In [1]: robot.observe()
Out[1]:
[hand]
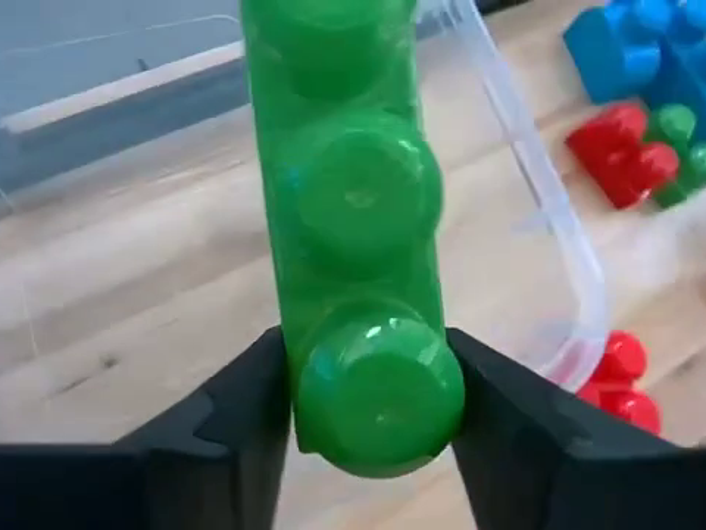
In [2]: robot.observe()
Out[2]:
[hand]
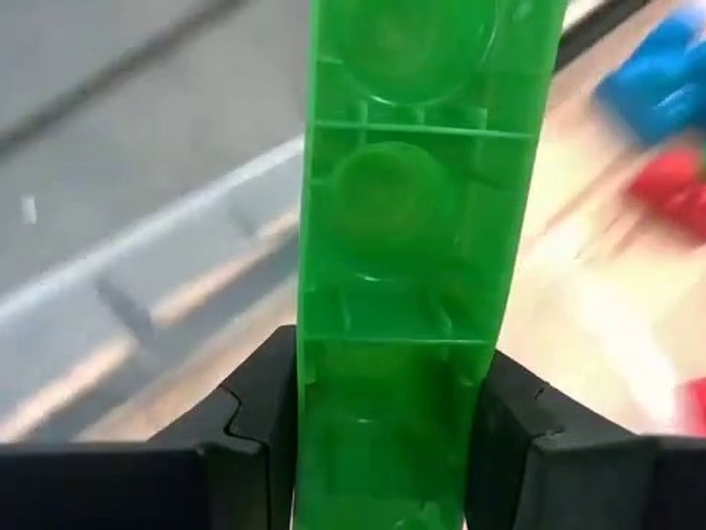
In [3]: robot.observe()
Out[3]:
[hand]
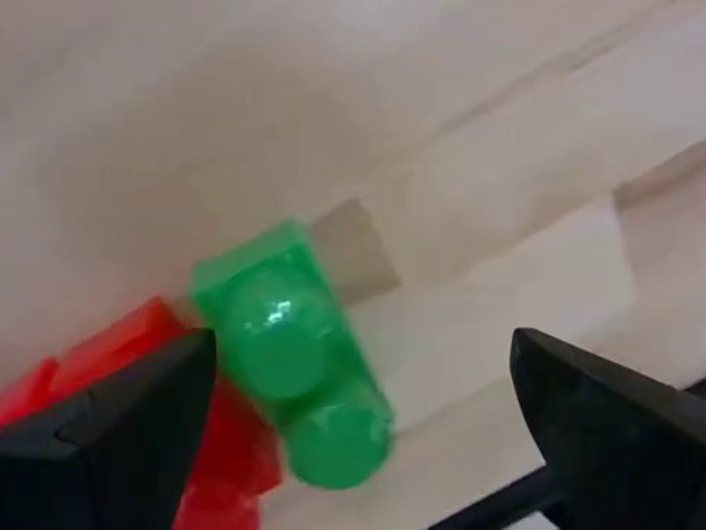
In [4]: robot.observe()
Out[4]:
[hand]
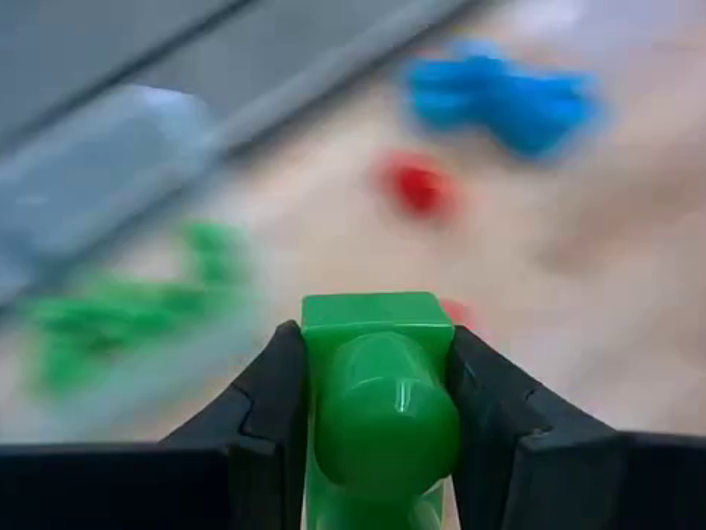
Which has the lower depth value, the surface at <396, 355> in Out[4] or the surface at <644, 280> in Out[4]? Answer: surface at <396, 355> in Out[4]
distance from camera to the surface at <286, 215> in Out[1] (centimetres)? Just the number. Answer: 8.5
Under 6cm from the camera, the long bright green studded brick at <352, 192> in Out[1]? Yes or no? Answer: no
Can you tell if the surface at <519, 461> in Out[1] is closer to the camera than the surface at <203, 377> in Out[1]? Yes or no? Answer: yes
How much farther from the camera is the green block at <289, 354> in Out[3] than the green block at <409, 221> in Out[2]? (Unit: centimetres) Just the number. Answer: 2.7
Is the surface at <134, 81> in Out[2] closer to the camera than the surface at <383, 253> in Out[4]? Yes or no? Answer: no
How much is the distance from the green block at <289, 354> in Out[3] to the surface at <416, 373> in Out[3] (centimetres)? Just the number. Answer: 6.9
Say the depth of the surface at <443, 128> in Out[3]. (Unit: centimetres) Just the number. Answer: 13.2
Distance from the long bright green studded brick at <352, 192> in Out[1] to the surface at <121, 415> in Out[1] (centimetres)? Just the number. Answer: 21.6
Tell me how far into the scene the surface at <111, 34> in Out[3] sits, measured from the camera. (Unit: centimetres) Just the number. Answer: 10.5
